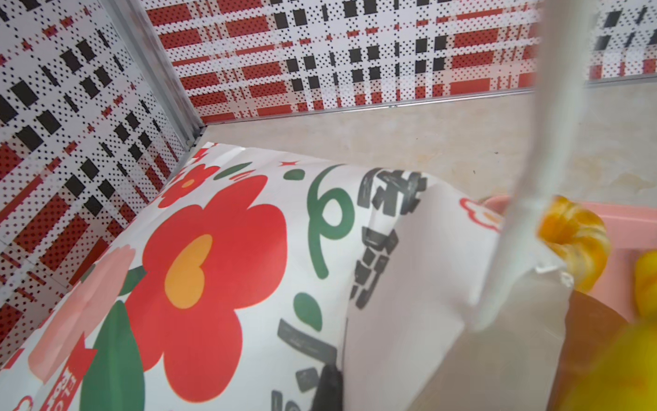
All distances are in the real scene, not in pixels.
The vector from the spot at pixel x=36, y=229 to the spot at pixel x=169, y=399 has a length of 371 millimetres.
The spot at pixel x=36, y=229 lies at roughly 366 millimetres from the camera.
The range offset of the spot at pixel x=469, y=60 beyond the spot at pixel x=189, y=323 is 396 millimetres.
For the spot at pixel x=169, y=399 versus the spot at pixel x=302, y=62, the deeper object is the spot at pixel x=302, y=62.
